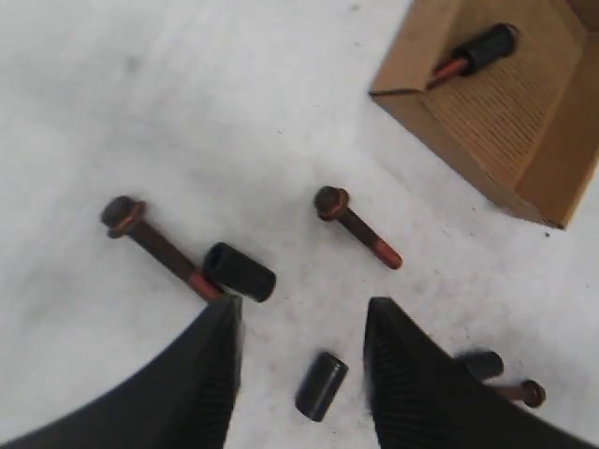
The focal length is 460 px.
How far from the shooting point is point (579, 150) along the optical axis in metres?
0.32

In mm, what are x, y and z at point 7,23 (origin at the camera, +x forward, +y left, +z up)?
(177, 112, 69)

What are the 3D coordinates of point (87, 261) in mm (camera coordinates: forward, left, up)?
(206, 94, -25)

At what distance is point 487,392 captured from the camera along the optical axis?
7.5 centimetres

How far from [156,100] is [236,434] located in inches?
7.25

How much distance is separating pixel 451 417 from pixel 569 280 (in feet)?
1.25

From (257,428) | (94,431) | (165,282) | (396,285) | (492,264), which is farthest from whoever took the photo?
(492,264)

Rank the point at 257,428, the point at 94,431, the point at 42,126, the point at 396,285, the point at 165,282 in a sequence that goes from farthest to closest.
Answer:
the point at 396,285, the point at 257,428, the point at 165,282, the point at 42,126, the point at 94,431

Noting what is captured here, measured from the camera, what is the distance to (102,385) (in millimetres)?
219

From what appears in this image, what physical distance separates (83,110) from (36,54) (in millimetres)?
26

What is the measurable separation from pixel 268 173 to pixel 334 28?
8.4cm

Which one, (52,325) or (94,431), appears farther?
(52,325)

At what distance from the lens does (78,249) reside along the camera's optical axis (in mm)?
203

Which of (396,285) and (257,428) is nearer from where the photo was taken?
(257,428)

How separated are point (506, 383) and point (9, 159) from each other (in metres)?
0.37

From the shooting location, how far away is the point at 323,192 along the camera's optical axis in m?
0.25

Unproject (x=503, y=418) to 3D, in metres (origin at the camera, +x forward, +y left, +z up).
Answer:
(0.066, -0.029, -0.030)

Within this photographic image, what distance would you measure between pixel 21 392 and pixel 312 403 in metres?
0.14

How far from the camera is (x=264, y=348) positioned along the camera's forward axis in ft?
0.84

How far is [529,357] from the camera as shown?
1.241 feet

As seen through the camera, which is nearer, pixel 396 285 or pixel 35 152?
pixel 35 152

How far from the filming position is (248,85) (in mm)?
227

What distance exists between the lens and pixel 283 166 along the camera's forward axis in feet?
0.80
